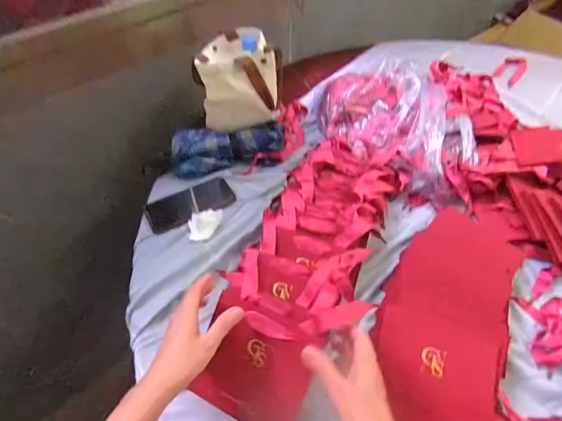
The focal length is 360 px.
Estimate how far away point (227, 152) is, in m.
0.709
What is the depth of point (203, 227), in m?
0.623
